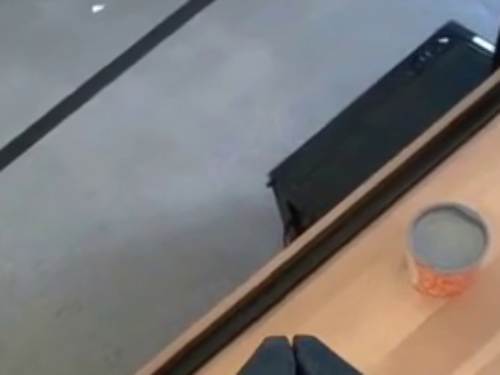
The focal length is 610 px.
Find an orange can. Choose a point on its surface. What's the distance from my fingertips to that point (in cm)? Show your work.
Where the fingertips would meet: at (286, 363), depth ~ 11.0 cm
Orange can: at (446, 232), depth ~ 49.8 cm
Forward = object depth - fingertip depth = 49.8 - 11.0 = 38.8 cm
Right of the fingertips ~ 16.8 cm
Down from the fingertips ~ -4.0 cm
Straight-line distance = sqrt(forward**2 + right**2 + down**2) = sqrt(38.8**2 + 16.8**2 + (-4.0)**2) = 42.5 cm
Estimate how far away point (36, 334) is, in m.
1.575
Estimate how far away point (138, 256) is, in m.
1.606
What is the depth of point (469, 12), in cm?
171.1
